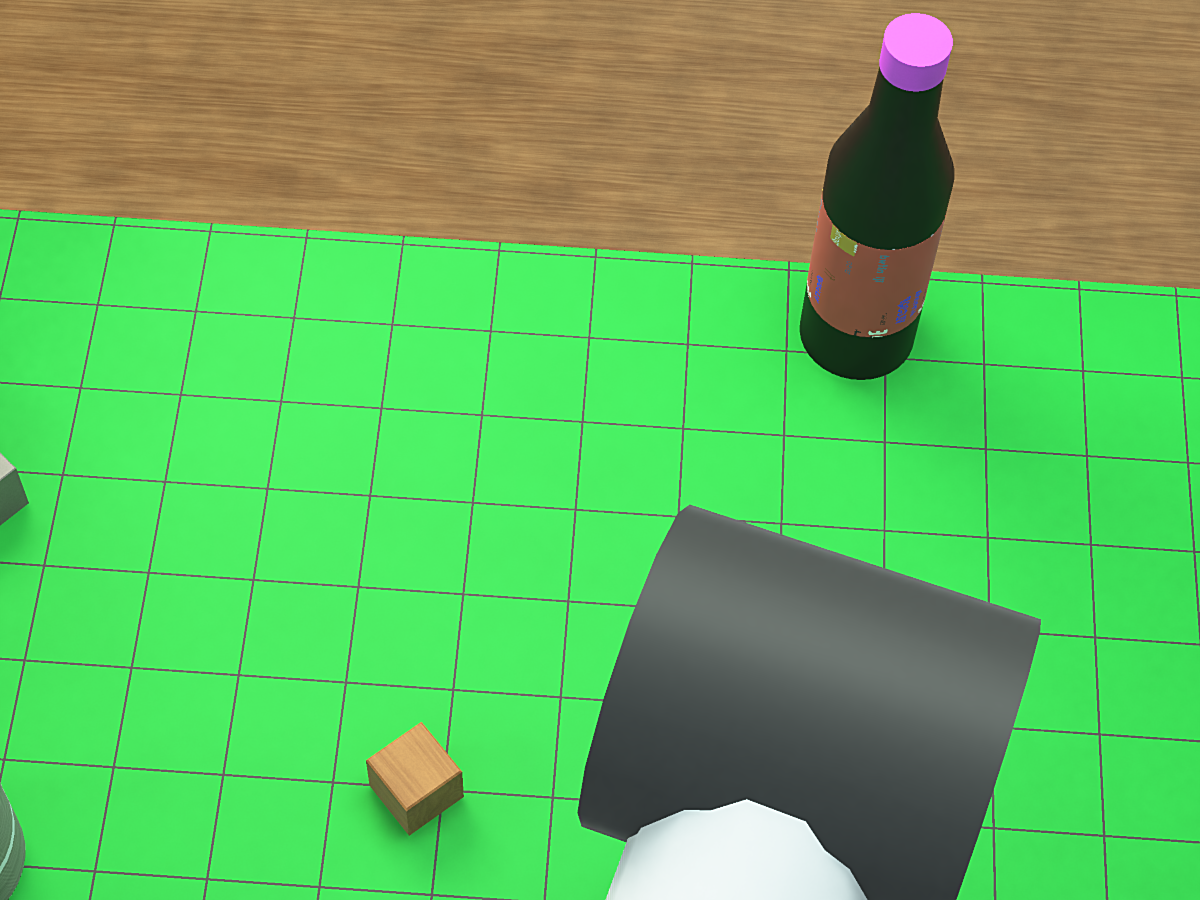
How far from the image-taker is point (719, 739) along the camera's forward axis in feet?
2.139

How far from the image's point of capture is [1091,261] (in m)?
2.425

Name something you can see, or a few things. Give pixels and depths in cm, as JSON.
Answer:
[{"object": "cube", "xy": [415, 778], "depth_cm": 108.7}]

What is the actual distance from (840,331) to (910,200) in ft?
0.364

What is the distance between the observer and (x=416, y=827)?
1104 mm

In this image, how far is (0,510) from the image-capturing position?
1.174 m

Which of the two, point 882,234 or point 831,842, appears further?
point 882,234

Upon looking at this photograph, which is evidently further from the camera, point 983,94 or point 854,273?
point 983,94

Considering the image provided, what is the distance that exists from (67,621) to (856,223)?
421 mm

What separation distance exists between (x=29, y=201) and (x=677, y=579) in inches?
74.19

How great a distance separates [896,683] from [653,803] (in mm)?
75

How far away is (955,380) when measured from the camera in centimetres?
124.0

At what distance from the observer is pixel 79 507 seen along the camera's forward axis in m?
1.190

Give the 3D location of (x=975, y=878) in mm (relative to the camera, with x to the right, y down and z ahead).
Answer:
(172, 196, 1103)

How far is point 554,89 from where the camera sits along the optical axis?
252.0 cm

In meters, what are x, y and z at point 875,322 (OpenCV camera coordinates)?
(0.136, -0.063, 1.193)

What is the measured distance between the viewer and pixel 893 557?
1.187 m
